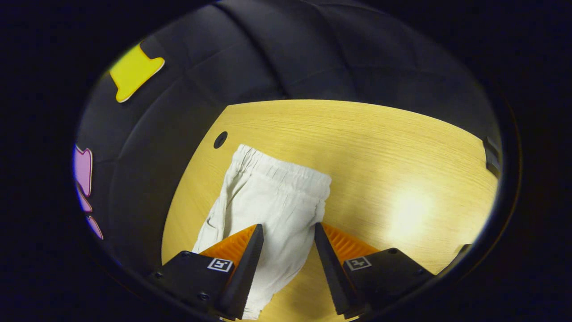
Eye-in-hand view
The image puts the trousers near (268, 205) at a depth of 153 mm.
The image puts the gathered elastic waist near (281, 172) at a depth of 166 mm.
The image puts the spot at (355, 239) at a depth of 83 mm.
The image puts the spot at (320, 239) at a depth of 96 mm.
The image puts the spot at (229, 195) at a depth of 188 mm.
